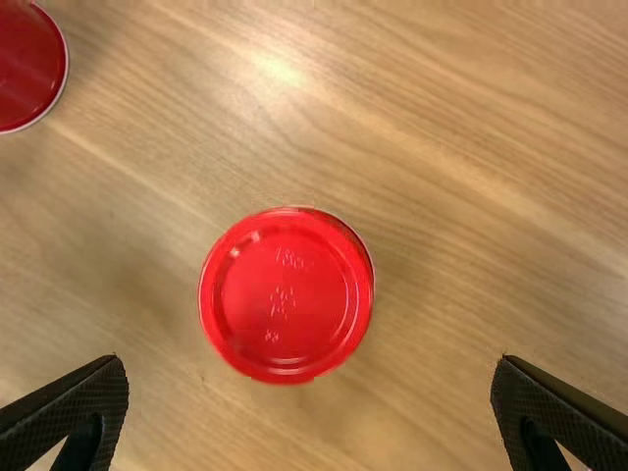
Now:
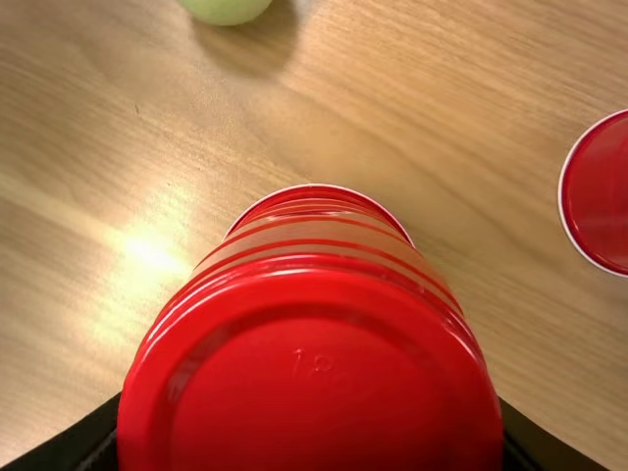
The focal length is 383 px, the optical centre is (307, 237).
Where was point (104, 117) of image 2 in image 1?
[170, 380]
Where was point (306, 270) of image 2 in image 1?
moved
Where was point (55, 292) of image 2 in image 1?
out of view
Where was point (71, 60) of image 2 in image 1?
[145, 323]
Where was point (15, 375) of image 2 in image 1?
out of view
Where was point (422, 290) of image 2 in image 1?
on the gripper
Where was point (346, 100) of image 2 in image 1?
[395, 391]
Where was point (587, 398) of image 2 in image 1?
out of view
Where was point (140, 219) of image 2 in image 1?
out of view
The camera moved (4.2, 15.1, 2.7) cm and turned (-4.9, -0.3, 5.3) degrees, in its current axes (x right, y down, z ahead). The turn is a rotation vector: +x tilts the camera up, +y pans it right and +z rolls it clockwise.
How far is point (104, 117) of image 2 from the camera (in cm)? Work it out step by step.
In image 1: (170, 380)
Lens distortion: small
Without the rotation = (170, 380) rotated by (4.9, 0.3, -5.3) degrees = (188, 355)
Parallax in y = 355 - 117 = 238 px
Pixels from centre = 355 - 237 = 118 px
Depth = (focal length · move down - pixels from centre · move ahead) / parallax = (383 · 15.1 - 118 · 2.7) / 238 = (5783.3 - 318.6) / 238 = 5464.7 / 238 = 23.0 cm
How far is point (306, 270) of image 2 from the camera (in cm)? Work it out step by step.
In image 1: it moved, so can't triangulate
Depth ≈ 5.7 cm
